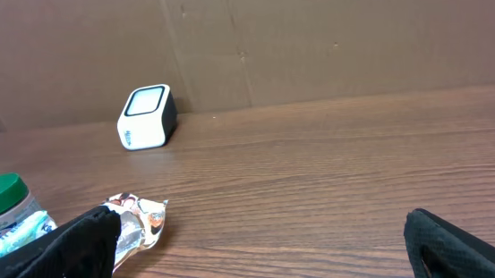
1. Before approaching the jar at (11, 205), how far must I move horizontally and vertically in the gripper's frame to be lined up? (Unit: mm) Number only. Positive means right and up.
-311, -171
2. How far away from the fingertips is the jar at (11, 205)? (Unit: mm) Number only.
406
